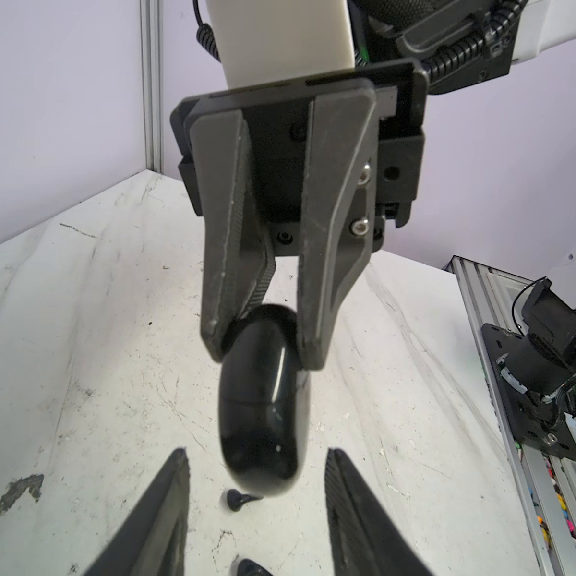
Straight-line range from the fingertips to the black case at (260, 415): 29 mm.
